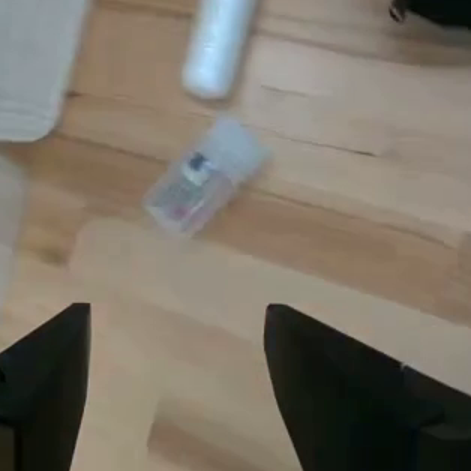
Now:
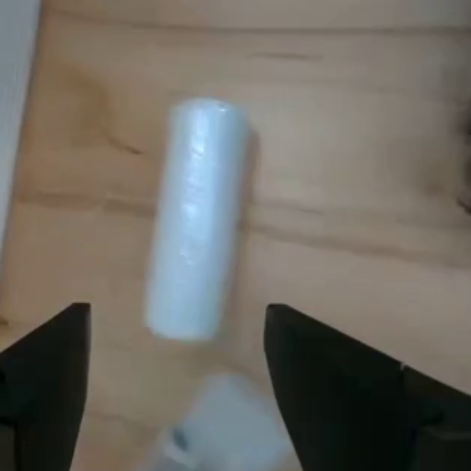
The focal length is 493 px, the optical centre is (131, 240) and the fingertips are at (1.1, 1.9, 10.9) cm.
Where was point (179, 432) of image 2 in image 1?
[193, 158]
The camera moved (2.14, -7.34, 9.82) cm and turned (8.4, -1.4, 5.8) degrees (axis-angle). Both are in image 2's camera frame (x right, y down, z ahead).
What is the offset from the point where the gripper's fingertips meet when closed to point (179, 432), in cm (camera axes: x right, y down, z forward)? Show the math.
Match in image 1: (193, 158)
Lens distortion: small
Without the rotation = (193, 158) rotated by (-8.4, 1.4, -5.8) degrees = (199, 224)
Disparity in y = 224 - 432 = -208 px
Pixels from centre = 224 - 240 = -16 px
Depth = (focal length * move down - pixels from centre * move ahead) / disparity = (493 * (-7.34) - (-16) * 9.82) / (-208) = (-3618.62 - (-157.12)) / (-208) = -3461.5 / (-208) = 16.6 cm
Right of the camera = (x - centre x) * depth / focal length = (179 - 131) * 16.6 / 493 = 1.6 cm
Down from the camera = (y - centre y) * depth / focal length = (432 - 240) * 16.6 / 493 = 6.5 cm
Offset = (right, down, depth) - fingertips = (1.6, 6.5, 16.6) - (1.1, 1.9, 10.9) = (0.5, 4.6, 5.7) cm
If I closed now, would that point be between the fingertips? no
